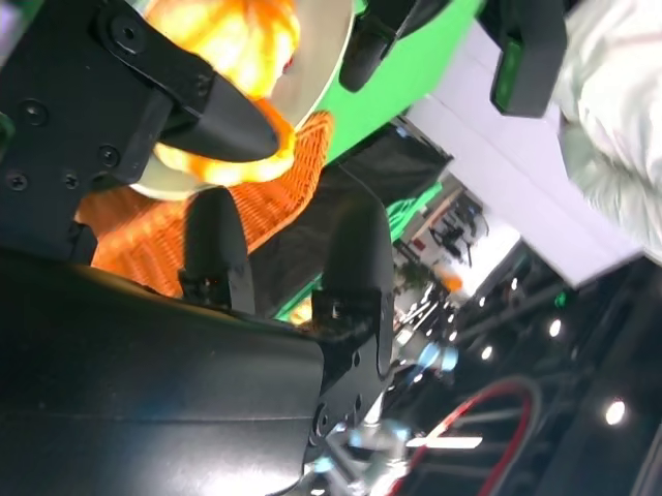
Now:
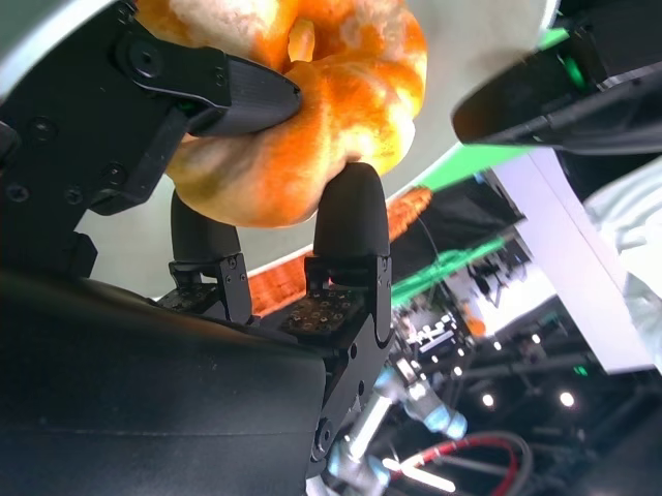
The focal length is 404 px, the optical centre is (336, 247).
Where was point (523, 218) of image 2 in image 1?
[452, 158]
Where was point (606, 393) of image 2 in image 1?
[589, 313]
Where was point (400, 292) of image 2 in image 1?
hidden
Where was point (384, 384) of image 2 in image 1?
hidden
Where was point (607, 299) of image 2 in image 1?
[556, 220]
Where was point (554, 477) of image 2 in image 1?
[563, 402]
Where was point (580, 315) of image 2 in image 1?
[538, 242]
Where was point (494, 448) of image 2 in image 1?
[505, 395]
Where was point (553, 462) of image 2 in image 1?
[559, 388]
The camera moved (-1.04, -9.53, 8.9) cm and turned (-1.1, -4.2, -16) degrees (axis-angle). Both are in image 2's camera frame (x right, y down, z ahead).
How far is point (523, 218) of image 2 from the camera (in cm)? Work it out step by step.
In image 1: (452, 158)
Lens distortion: small
Without the rotation = (452, 158) rotated by (1.1, 4.2, 16) degrees = (507, 188)
Parallax in y = 188 - 218 = -30 px
Pixels from centre = 188 - 247 = -59 px
Depth = (focal length × move down - pixels from centre × move ahead) / parallax = (404 × (-9.53) - (-59) × 8.9) / (-30) = (-3850.12 - (-525.1)) / (-30) = -3325.02 / (-30) = 110.8 cm
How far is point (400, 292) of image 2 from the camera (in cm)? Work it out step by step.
In image 1: hidden, so can't triangulate
Estimated depth ≈ 106.4 cm
